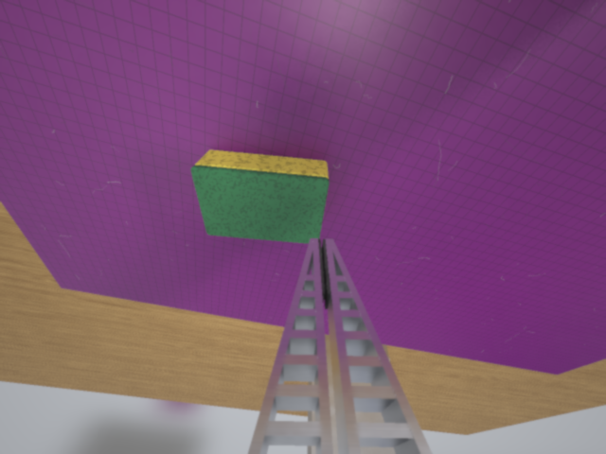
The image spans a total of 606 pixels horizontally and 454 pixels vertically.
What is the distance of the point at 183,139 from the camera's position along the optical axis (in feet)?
0.62

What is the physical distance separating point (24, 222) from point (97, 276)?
0.10 m

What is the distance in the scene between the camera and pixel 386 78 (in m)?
0.16

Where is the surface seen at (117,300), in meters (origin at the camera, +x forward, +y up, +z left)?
(1.626, -0.536, 1.352)

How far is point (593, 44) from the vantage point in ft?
0.46

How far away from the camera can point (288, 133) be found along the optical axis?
183 millimetres

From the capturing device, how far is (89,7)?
0.455ft

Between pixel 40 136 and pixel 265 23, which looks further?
pixel 40 136

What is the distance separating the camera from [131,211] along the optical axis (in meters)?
0.24

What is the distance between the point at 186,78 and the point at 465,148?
225 mm

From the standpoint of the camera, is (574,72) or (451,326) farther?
(451,326)

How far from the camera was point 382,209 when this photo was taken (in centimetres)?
22.6

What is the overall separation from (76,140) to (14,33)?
7.0 cm

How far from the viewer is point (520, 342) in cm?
39.4

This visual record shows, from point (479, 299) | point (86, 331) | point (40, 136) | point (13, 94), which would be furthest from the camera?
point (86, 331)

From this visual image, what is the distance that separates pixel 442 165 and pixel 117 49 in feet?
0.85

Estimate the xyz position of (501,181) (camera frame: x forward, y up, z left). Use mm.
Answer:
(202, 42, -180)

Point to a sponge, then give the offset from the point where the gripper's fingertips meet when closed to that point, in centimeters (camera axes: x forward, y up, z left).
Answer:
(261, 196), offset (7.6, 3.4, 4.1)
